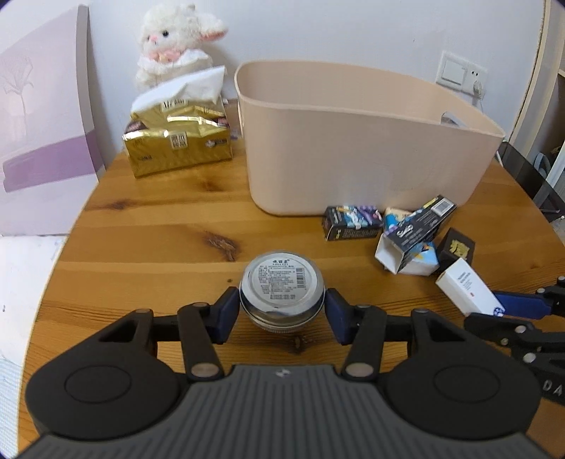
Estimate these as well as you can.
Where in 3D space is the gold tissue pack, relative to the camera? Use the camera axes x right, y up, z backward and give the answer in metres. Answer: (-0.128, 0.105, -0.286)
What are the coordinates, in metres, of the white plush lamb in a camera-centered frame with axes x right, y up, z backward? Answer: (-0.171, 0.294, -0.322)
